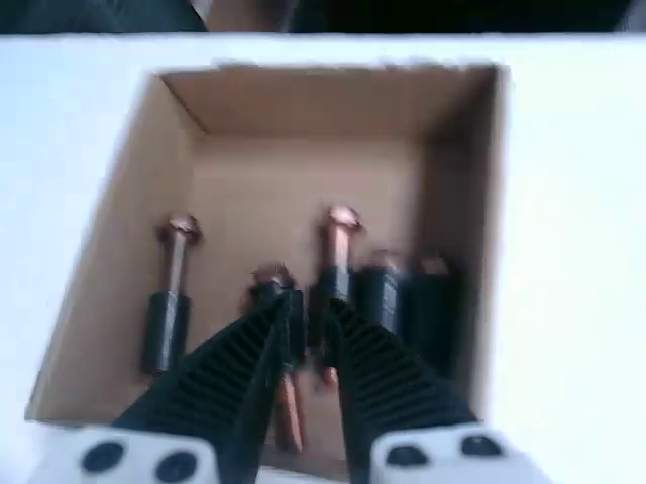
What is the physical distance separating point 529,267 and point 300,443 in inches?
4.58

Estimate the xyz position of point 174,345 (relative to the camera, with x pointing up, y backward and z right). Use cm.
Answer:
(-4.4, -19.5, -6.8)

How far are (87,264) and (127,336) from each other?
0.040 m

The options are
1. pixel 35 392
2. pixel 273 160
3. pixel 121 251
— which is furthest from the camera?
pixel 273 160

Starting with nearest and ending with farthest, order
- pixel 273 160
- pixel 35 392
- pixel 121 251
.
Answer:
pixel 35 392 < pixel 121 251 < pixel 273 160

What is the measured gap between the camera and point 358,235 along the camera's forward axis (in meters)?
0.207

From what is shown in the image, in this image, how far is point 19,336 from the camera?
22.3 cm

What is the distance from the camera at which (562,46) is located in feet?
0.739

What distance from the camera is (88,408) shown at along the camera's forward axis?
174mm

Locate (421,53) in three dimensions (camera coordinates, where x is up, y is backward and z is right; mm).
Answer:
(100, -241, 47)

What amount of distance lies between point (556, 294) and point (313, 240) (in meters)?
0.105

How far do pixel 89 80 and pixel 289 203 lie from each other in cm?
16.5

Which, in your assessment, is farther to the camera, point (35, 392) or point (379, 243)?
point (379, 243)

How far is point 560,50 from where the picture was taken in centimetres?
22.5

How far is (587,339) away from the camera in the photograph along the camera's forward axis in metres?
0.177

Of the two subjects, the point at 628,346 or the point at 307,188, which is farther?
the point at 307,188

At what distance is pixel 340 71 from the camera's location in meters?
0.182

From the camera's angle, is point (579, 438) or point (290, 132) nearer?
point (579, 438)

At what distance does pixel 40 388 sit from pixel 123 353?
40mm

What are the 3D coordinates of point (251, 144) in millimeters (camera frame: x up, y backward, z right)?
(50, -234, -41)

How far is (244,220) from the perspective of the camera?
221mm

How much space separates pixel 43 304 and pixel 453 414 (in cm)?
21.9

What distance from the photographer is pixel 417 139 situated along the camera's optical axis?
0.215 metres
